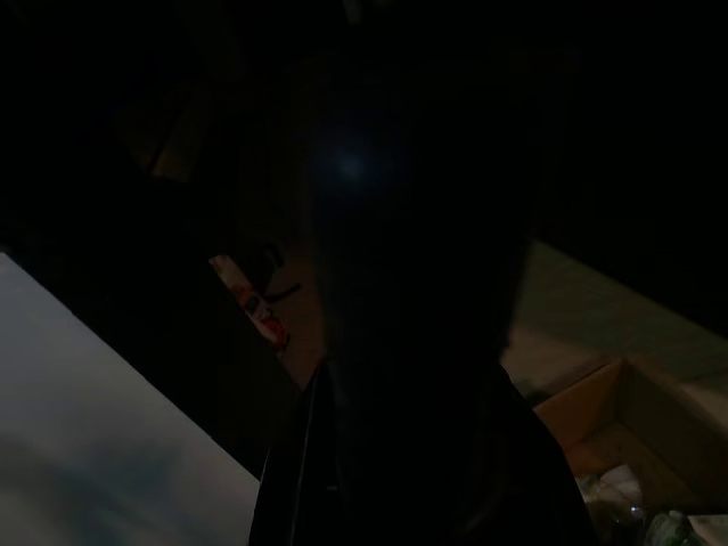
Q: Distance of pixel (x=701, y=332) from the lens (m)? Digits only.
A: 0.798
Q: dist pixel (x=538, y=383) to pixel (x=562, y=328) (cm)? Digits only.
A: 12.6
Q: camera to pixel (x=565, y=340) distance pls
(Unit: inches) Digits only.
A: 33.2
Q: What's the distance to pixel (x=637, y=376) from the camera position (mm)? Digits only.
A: 615
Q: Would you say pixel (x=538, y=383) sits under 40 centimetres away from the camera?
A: nope
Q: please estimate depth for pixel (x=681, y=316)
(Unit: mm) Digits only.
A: 812
